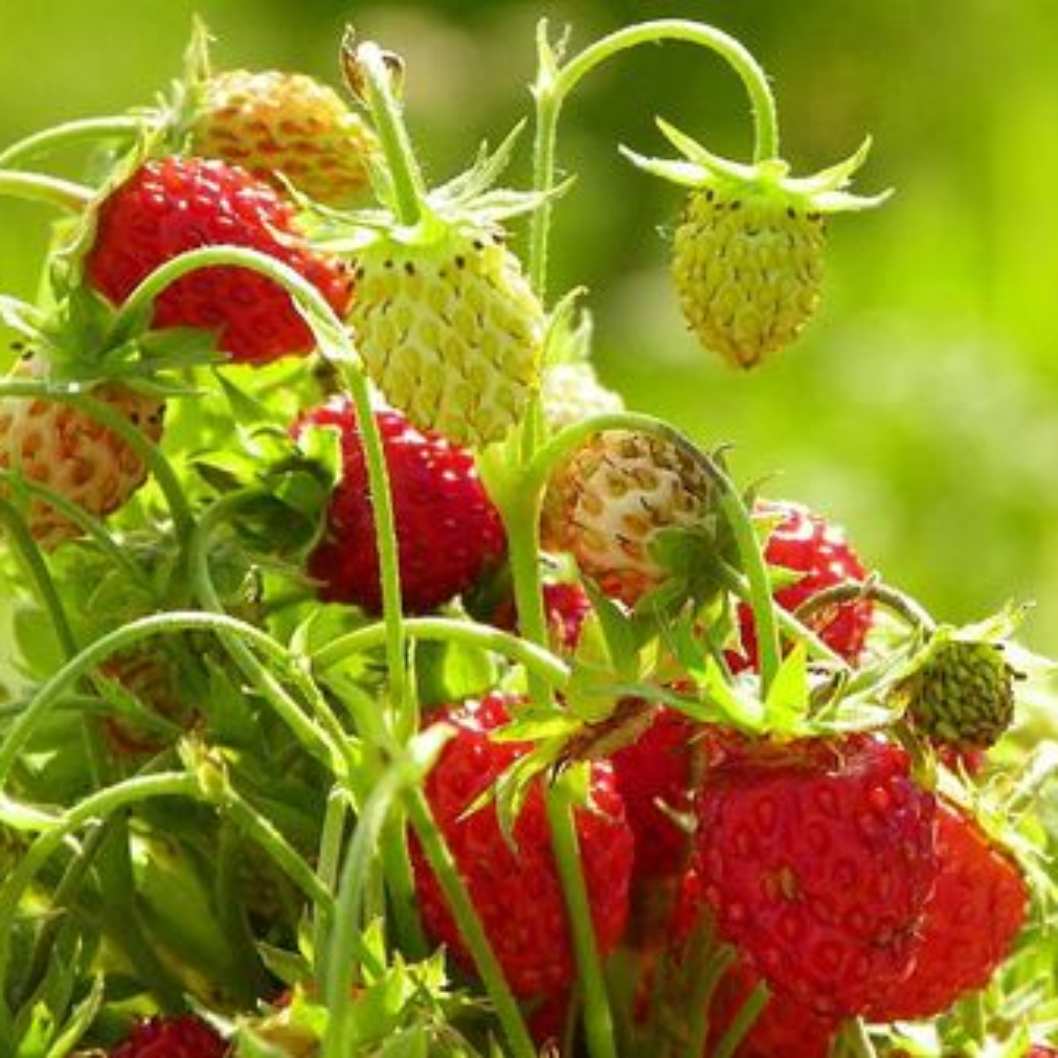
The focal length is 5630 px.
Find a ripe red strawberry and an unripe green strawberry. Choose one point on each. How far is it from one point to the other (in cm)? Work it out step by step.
Ripe red strawberry: at (525, 861), depth ≈ 32.6 cm
Unripe green strawberry: at (751, 246), depth ≈ 32.3 cm
Difference in the image plane ≈ 3.8 cm
Depth difference = 32.6 - 32.3 = 0.3 cm
Total distance = sqrt(difference in the image plane^2 + depth difference^2) = sqrt(3.8^2 + 0.3^2) = 3.8 cm
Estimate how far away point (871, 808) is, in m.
0.315
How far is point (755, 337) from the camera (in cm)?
32.3
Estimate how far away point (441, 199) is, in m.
0.313
